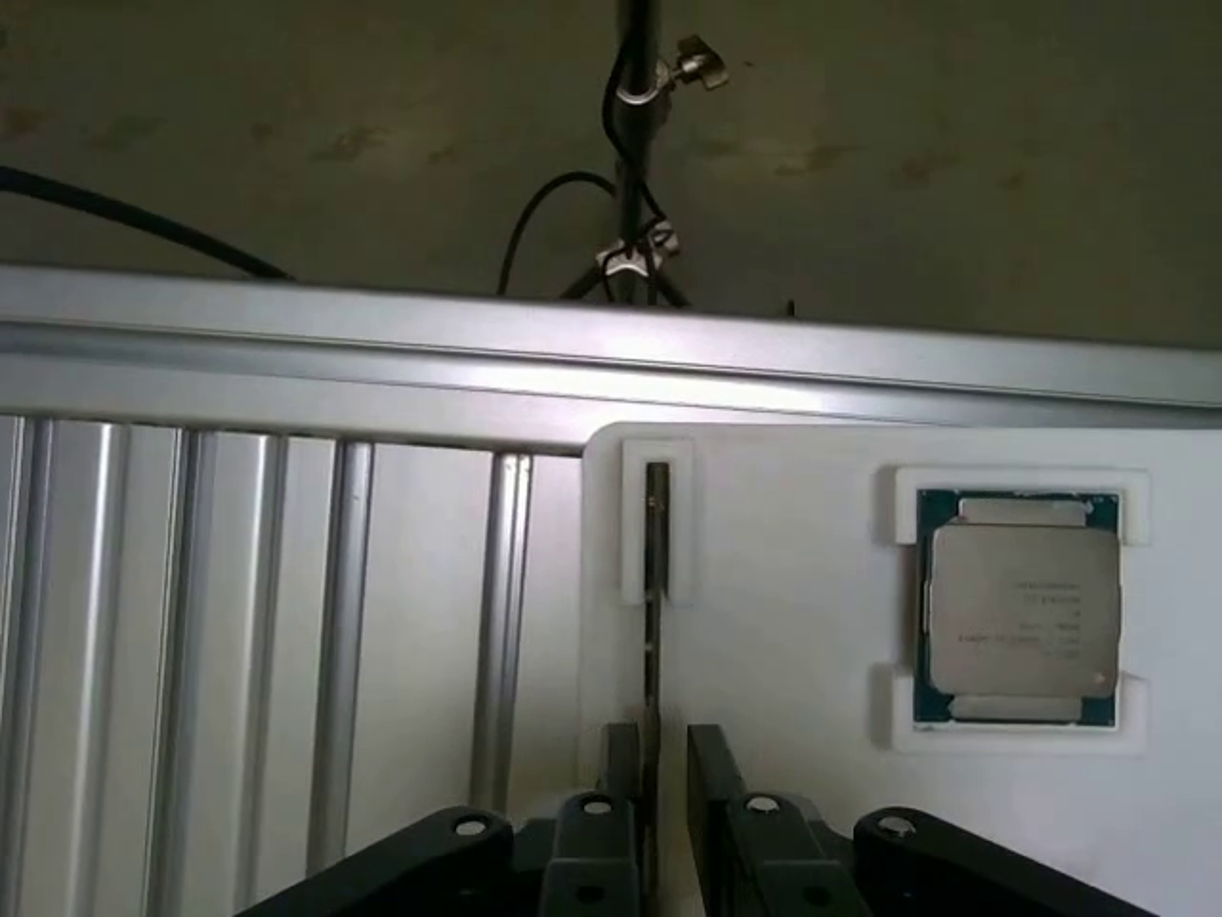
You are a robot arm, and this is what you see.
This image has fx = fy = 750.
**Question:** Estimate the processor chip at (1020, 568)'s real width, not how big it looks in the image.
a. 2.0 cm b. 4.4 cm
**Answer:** b.

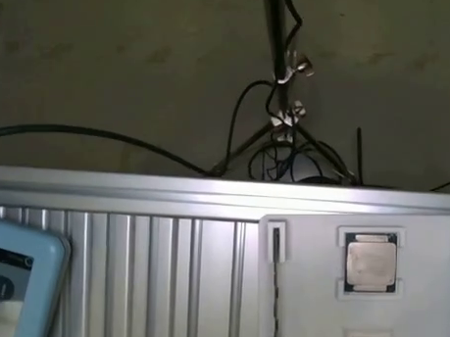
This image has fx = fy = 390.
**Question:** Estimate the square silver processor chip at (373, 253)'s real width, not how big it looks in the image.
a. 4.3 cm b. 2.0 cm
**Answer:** a.

